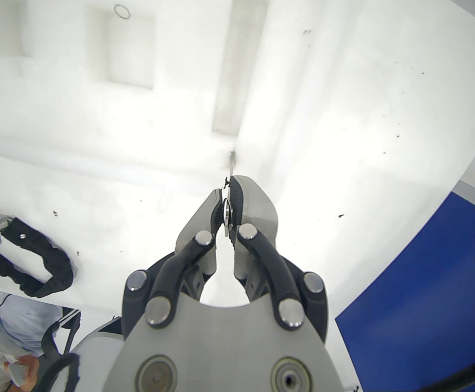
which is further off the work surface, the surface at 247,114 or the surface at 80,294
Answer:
The surface at 247,114.
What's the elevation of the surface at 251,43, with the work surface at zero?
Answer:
Approximately 3.1 cm.
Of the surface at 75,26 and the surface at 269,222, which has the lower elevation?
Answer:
The surface at 75,26.
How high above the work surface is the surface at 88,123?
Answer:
Approximately 3.0 cm.
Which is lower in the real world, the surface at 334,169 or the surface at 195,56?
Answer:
The surface at 334,169.
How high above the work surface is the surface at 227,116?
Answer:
Approximately 3.0 cm.
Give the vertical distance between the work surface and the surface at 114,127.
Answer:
Approximately 3.1 cm.
